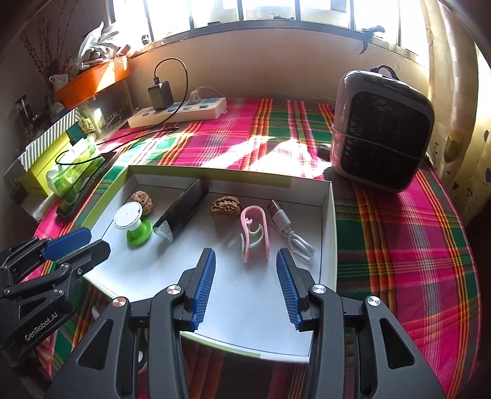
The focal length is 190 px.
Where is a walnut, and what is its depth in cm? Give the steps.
Location: (226, 209)
Edge pixels: (211, 214), (240, 204)
Size in pixels = sqrt((240 - 211)^2 + (214 - 204)^2) = 31 px
Real size ≈ 2.9 cm
Distance = focal length * real size / size in pixels = 190 * 2.9 / 31 = 17.8 cm
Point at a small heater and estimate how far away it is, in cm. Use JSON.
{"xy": [382, 126], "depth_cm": 13.7}
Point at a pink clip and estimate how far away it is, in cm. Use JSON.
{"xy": [260, 234], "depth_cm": 16.3}
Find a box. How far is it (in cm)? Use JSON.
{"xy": [246, 317], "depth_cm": 12.4}
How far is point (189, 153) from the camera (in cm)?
27.3
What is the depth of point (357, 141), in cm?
16.4
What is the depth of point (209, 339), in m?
0.111
